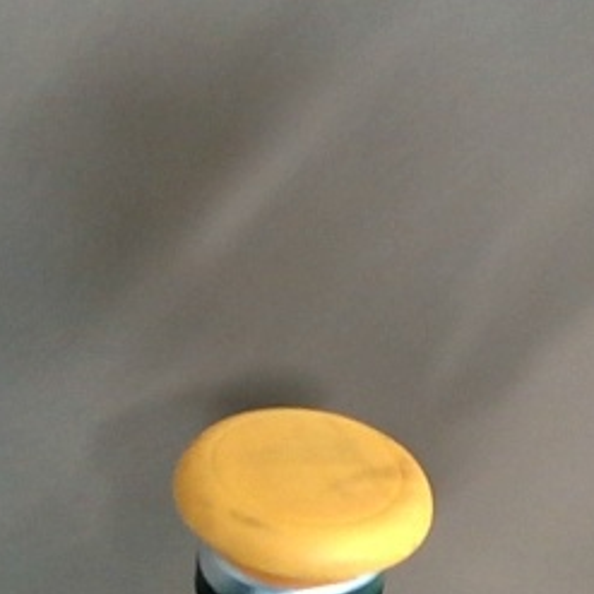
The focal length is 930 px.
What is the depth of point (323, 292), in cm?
17.6
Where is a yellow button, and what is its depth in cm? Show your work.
Pixel: (301, 496)
Edge pixels: (176, 497), (431, 497)
Size in pixels = 431 - 176 = 255 px
Real size ≈ 3.7 cm
Depth = focal length · real size / size in pixels = 930 · 3.7 / 255 = 13.5 cm
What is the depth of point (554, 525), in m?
0.22
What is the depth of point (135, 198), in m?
0.16
